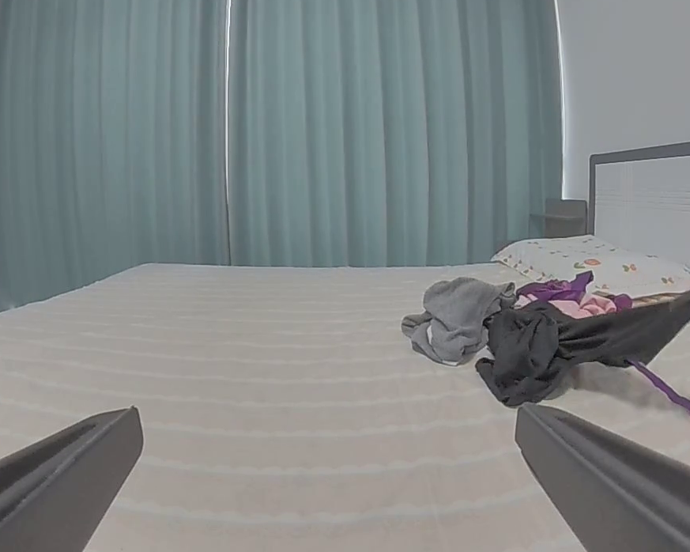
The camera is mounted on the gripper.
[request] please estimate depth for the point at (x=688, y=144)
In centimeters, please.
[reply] Depth: 100.2 centimeters.
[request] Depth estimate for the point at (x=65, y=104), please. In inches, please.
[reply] Maybe 73.2 inches.
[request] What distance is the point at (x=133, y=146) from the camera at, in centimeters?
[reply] Approximately 190.8 centimeters.
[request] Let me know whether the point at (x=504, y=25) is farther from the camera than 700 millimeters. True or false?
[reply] True
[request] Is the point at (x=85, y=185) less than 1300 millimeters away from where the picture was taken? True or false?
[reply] False
